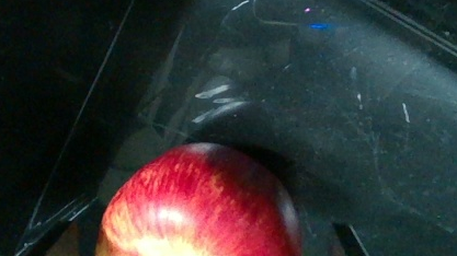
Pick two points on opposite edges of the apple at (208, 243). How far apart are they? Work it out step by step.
Actual size ≈ 6.8 cm
Opposite edges: (96, 243), (300, 243)
Apparent size = 300 - 96 = 204 px
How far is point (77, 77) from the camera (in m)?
0.184
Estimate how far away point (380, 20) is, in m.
0.164
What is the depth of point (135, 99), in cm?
19.6
